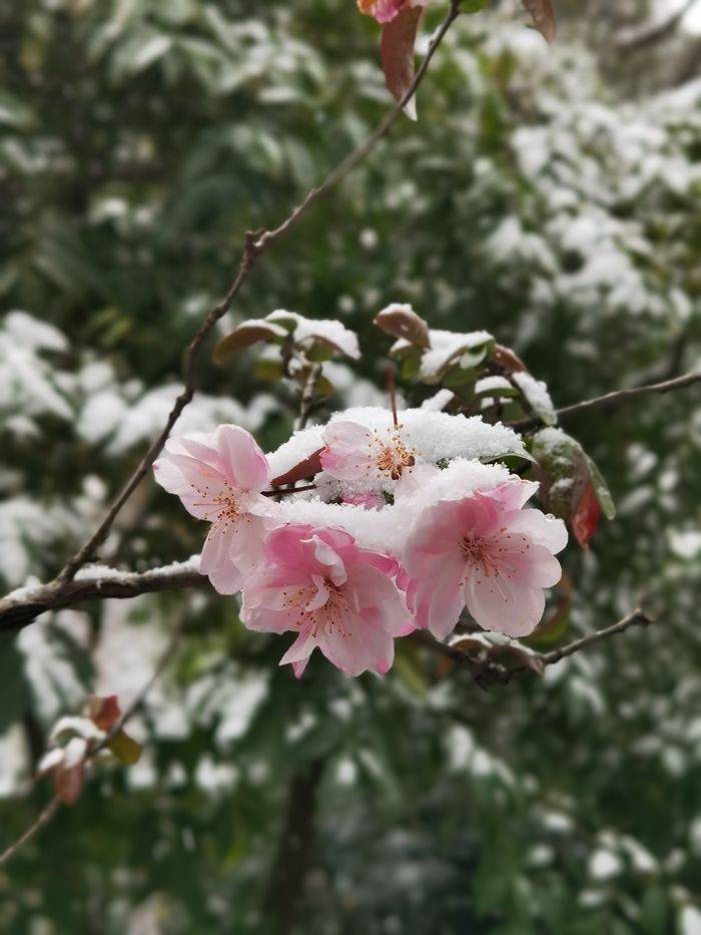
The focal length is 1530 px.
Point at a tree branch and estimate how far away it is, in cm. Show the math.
Position in the image: (536, 661)
Opposite edges: (414, 641), (652, 621)
Size in pixels = sqrt((652 - 414)**2 + (641 - 621)**2) = 239 px
Actual size ~ 6.4 cm
Distance from the camera = focal length * actual size / size in pixels = 1530 * 6.4 / 239 = 41.0 cm
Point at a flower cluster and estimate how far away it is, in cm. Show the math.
Position in the image: (371, 530)
Opposite edges: (157, 479), (560, 548)
Size in pixels = sqrt((560 - 157)**2 + (548 - 479)**2) = 409 px
Actual size ~ 9.9 cm
Distance from the camera = focal length * actual size / size in pixels = 1530 * 9.9 / 409 = 37.0 cm
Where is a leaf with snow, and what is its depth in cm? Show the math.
Position in the image: (401, 55)
Opposite edges: (402, 9), (407, 115)
Size in pixels = sqrt((407 - 402)**2 + (115 - 9)**2) = 106 px
Actual size ~ 2.8 cm
Distance from the camera = focal length * actual size / size in pixels = 1530 * 2.8 / 106 = 40.4 cm
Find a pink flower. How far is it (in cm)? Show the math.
Position in the image: (327, 598)
Opposite edges: (265, 558), (394, 646)
Size in pixels = sqrt((394 - 265)**2 + (646 - 558)**2) = 156 px
Actual size ~ 3.8 cm
Distance from the camera = focal length * actual size / size in pixels = 1530 * 3.8 / 156 = 37.3 cm
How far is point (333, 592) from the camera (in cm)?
36.9
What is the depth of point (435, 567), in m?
0.363
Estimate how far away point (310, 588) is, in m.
0.369
